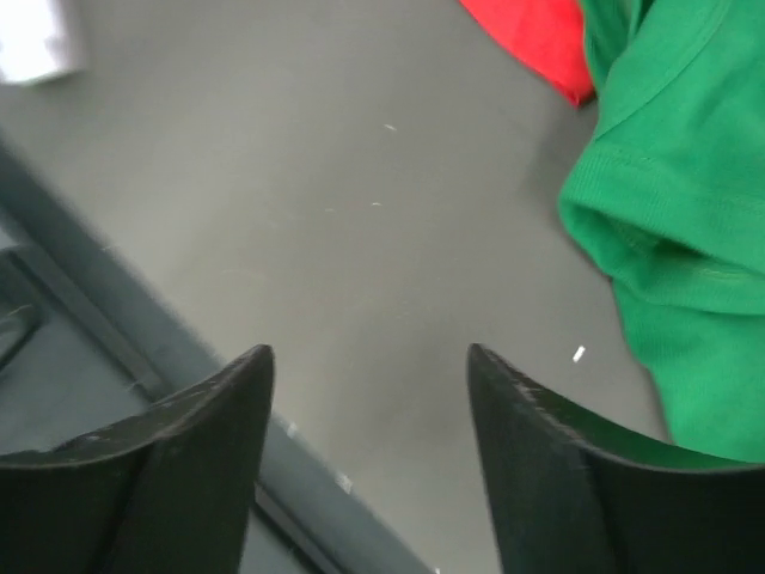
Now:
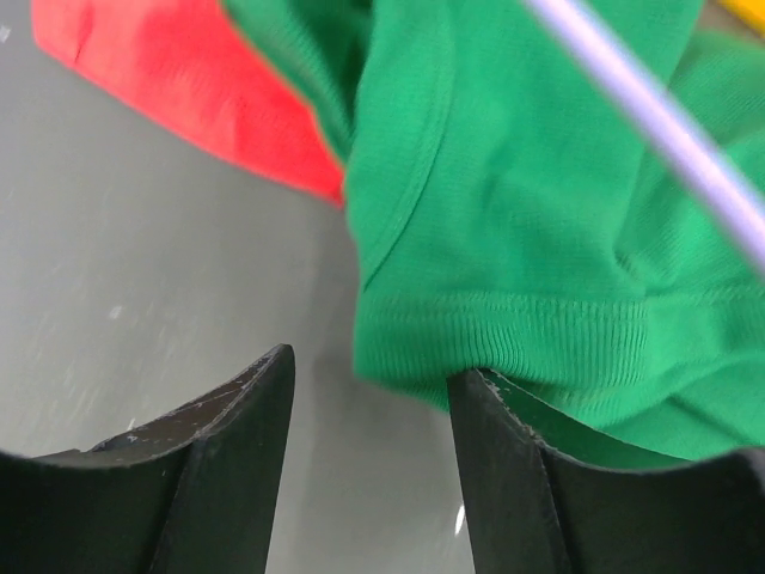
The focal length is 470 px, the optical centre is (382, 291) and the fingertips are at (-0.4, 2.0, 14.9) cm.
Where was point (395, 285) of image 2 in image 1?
[621, 140]
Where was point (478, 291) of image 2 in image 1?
[673, 165]
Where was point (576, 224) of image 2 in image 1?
out of view
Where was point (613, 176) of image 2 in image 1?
out of view
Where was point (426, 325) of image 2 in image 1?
[627, 174]
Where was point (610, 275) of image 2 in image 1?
out of view
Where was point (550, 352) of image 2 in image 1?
[704, 230]
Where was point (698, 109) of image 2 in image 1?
out of view
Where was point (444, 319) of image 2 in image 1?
[640, 174]
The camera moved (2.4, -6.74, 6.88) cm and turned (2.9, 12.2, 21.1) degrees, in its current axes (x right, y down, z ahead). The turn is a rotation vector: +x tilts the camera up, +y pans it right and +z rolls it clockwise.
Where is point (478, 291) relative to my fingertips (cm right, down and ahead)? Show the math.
In image 1: (673, 165)
Lens distortion: small
With the camera's turn undone = (673, 165) rotated by (-2.9, -12.2, -21.1) degrees = (496, 131)
Disparity in y = 131 - 291 = -160 px
Pixels from centre = 131 - 291 = -160 px
Depth = (focal length · move down - pixels from centre · move ahead) / disparity = (470 · (-6.74) - (-160) · 6.88) / (-160) = (-3167.8 - (-1100.8)) / (-160) = -2067 / (-160) = 12.9 cm
Right of the camera = (x - centre x) · depth / focal length = (478 - 382) · 12.9 / 470 = 2.6 cm
Down from the camera = (y - centre y) · depth / focal length = (291 - 291) · 12.9 / 470 = 0.0 cm
Offset = (right, down, depth) - fingertips = (2.6, 0.0, 12.9) - (-0.4, 2.0, 14.9) = (3.0, -2.0, -2.0) cm
Between the fingers? no
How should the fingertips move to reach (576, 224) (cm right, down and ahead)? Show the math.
In image 1: out of view, so can't triangulate
Depth by eye ≈ 13.3 cm
Right of the camera = (x - centre x) · depth / focal length = (576 - 382) · 13.3 / 470 = 5.5 cm
Down from the camera = (y - centre y) · depth / focal length = (224 - 291) · 13.3 / 470 = -1.9 cm
Offset = (right, down, depth) - fingertips = (5.5, -1.9, 13.3) - (-0.4, 2.0, 14.9) = (5.9, -3.9, -1.6) cm
Between the fingers? no
